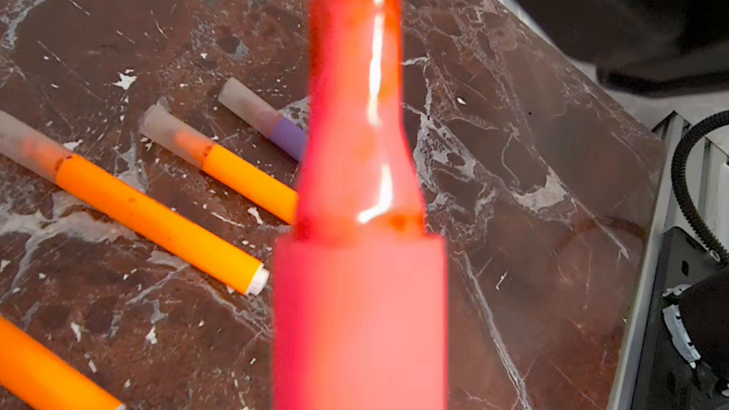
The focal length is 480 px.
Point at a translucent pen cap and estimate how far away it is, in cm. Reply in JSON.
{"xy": [166, 130], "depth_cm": 24.1}
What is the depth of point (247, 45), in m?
0.318
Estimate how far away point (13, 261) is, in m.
0.190
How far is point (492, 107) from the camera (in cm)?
40.2
